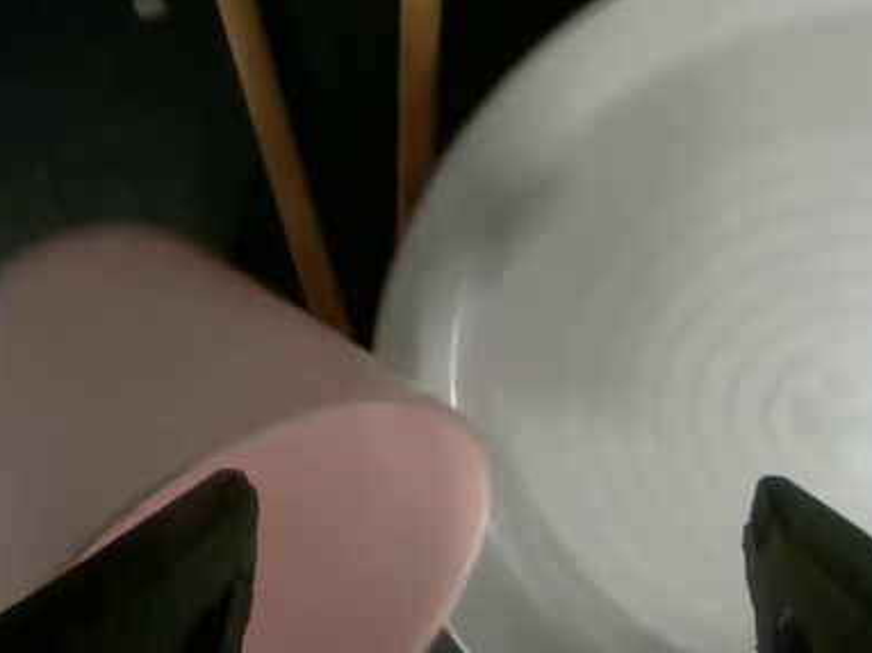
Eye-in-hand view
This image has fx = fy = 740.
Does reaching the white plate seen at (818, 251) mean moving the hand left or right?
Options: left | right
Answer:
right
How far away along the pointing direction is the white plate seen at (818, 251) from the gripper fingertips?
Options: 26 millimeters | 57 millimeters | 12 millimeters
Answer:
57 millimeters
